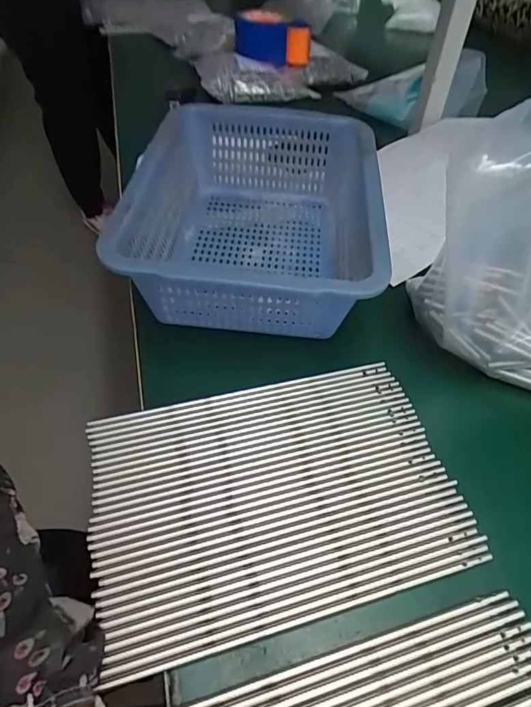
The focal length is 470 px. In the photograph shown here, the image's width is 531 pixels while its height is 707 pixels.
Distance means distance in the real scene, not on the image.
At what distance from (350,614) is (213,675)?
87mm

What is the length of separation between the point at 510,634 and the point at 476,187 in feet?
0.92

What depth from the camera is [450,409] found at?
1.442 feet

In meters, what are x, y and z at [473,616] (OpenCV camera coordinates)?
(0.128, 0.161, 0.284)

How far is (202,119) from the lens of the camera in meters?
0.54

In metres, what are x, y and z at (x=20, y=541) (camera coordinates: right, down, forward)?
(-0.136, 0.105, 0.265)

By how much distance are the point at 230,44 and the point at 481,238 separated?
0.80 metres

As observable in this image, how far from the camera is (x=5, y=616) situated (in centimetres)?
22.6

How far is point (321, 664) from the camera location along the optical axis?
0.27 meters

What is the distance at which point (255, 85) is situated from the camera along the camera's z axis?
32.34 inches

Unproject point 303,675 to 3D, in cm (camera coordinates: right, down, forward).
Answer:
(2.1, 17.9, 26.1)

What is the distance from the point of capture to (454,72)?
2.174 ft

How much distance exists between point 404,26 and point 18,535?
1.47 metres

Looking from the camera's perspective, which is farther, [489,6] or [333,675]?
[489,6]

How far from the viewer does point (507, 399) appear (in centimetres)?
42.0

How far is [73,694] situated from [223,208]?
1.591 feet

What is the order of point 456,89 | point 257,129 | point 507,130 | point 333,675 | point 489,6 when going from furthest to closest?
point 489,6, point 456,89, point 257,129, point 507,130, point 333,675

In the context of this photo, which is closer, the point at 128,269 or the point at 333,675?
the point at 333,675

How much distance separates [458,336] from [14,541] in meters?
0.35

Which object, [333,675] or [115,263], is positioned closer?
[333,675]

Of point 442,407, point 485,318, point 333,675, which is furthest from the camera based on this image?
point 442,407

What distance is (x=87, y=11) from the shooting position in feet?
3.66

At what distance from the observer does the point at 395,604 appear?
289 mm
